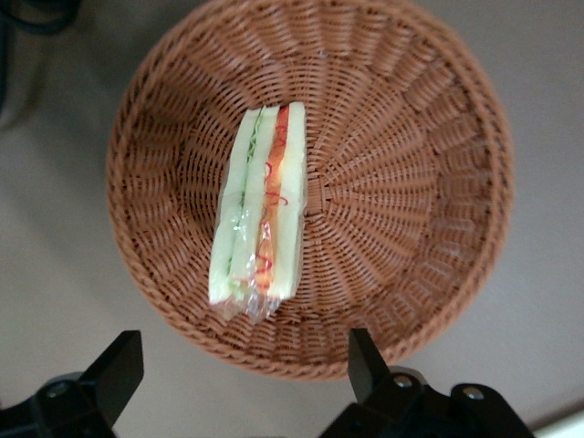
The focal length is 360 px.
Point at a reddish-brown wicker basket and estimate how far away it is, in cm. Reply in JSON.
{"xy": [411, 182], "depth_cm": 29.1}
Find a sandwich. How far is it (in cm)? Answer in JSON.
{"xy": [259, 211], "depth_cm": 21.6}
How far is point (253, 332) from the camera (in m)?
0.309
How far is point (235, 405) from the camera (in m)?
0.360
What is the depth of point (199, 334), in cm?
28.9
